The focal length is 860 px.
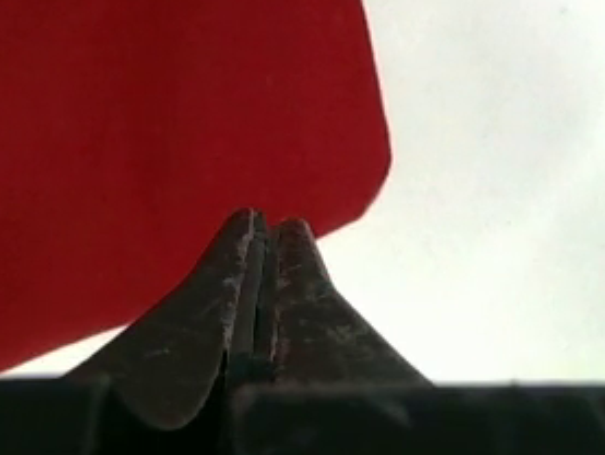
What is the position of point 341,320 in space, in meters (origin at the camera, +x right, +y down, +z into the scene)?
(0.004, 0.010, 0.094)

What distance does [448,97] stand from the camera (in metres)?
0.34

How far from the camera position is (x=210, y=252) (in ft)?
0.39

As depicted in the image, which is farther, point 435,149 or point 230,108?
point 435,149

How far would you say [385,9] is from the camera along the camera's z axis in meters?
0.31

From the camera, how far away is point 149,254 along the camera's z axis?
0.26 meters

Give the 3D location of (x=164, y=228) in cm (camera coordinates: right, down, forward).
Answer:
(-4.1, 0.0, 25.7)

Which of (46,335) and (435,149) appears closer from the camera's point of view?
(46,335)

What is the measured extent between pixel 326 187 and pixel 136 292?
6.8 cm

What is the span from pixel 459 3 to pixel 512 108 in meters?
0.05

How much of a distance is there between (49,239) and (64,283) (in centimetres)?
1.4

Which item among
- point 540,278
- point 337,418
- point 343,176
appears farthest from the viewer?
point 540,278

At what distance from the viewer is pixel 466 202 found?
0.35 m

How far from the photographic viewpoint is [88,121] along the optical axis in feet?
0.81

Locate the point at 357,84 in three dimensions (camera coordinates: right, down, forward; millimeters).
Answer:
(18, -46, 272)

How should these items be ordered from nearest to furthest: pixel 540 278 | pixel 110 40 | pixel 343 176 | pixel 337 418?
pixel 337 418, pixel 110 40, pixel 343 176, pixel 540 278

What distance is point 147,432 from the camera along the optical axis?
43 mm

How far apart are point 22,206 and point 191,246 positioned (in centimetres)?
5.0

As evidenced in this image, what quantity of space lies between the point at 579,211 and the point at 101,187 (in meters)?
0.23

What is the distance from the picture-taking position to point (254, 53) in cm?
25.8

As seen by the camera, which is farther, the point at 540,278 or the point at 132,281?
the point at 540,278

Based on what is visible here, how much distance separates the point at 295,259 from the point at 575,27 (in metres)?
0.29

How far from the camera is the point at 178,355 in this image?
0.09 m
